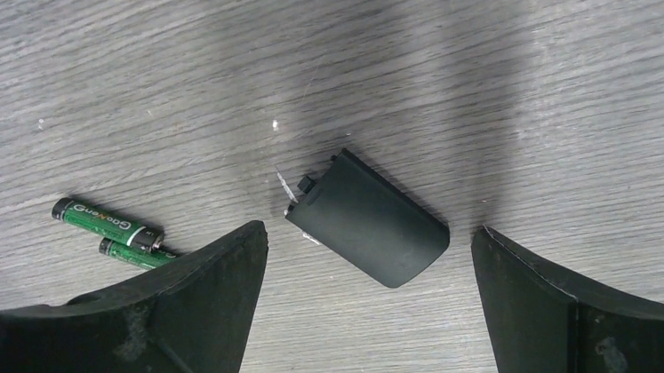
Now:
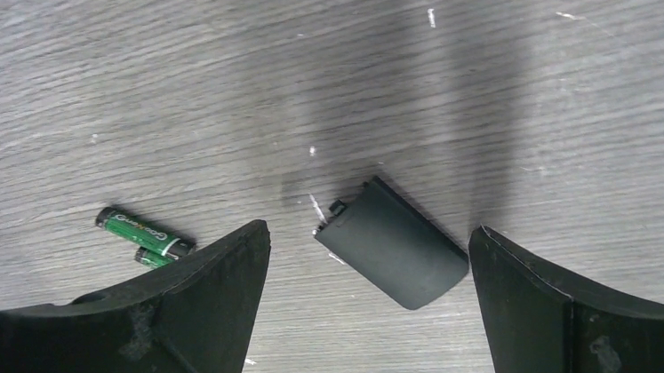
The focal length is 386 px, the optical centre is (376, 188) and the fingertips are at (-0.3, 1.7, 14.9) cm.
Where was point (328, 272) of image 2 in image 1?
[303, 254]
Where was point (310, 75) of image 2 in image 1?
[265, 42]
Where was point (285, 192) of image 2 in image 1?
[251, 171]
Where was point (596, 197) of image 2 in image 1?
[577, 159]
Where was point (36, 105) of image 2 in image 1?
out of view
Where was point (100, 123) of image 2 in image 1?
[44, 107]
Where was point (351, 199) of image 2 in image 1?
[320, 175]
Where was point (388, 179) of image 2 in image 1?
[357, 151]
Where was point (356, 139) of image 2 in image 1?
[320, 110]
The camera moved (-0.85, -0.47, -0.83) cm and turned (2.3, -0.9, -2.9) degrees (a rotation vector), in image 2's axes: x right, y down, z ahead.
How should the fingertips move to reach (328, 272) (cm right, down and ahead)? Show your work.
Same point in image 1: (303, 254)
Lens distortion: small
With the camera's turn undone = (303, 254) rotated by (-2.3, 0.9, 2.9) degrees = (305, 266)
Shift in x = 305 − 328 = -23 px
Pixels from centre = 305 − 376 = -71 px
Depth = (focal length × move right − pixels from centre × move ahead) ÷ shift = (386 × (-0.85) − (-71) × (-0.83)) ÷ (-23) = (-328.1 − 58.93) ÷ (-23) = -387.03 ÷ (-23) = 16.8 cm
Right of the camera = (x − centre x) × depth ÷ focal length = (328 − 376) × 16.8 ÷ 386 = -2.1 cm
Down from the camera = (y − centre y) × depth ÷ focal length = (272 − 188) × 16.8 ÷ 386 = 3.7 cm
Offset = (right, down, depth) − fingertips = (-2.1, 3.7, 16.8) − (-0.3, 1.7, 14.9) = (-1.8, 2.0, 1.9) cm
Would closing now pinch that exact spot? no
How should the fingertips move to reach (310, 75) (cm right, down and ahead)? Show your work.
Same point in image 1: (265, 42)
Lens distortion: small
With the camera's turn undone = (265, 42) rotated by (-2.3, 0.9, 2.9) degrees = (280, 55)
Shift in x = 280 − 310 = -30 px
Pixels from centre = 280 − 376 = -96 px
Depth = (focal length × move right − pixels from centre × move ahead) ÷ shift = (386 × (-0.85) − (-96) × (-0.83)) ÷ (-30) = (-328.1 − 79.68) ÷ (-30) = -407.78 ÷ (-30) = 13.6 cm
Right of the camera = (x − centre x) × depth ÷ focal length = (310 − 376) × 13.6 ÷ 386 = -2.3 cm
Down from the camera = (y − centre y) × depth ÷ focal length = (75 − 188) × 13.6 ÷ 386 = -4.0 cm
Offset = (right, down, depth) − fingertips = (-2.3, -4.0, 13.6) − (-0.3, 1.7, 14.9) = (-2.0, -5.7, -1.3) cm
Would closing now pinch that exact spot? no
